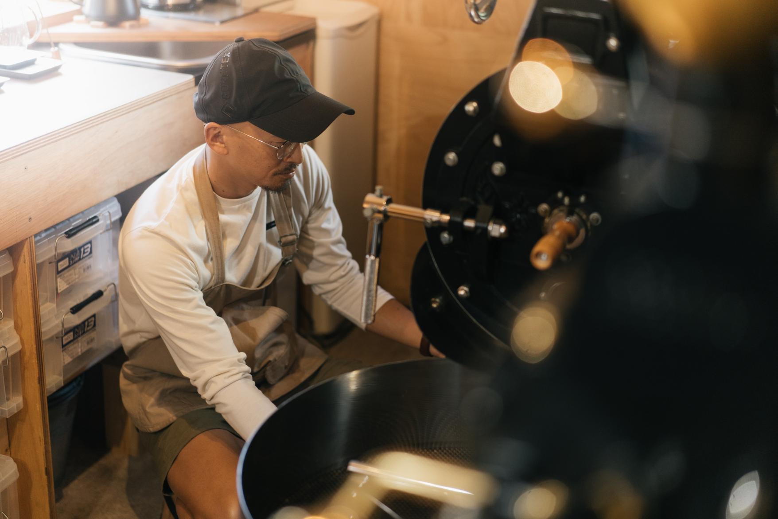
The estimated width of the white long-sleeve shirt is 0.44 metres.
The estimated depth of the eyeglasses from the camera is 2.08 metres.
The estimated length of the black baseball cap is 0.25 metres.
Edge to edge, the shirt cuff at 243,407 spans 0.09 metres.
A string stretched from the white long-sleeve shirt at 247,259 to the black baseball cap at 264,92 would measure 0.34 metres.
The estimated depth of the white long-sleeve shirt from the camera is 2.21 metres.
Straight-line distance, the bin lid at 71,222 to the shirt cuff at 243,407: 0.55 metres.
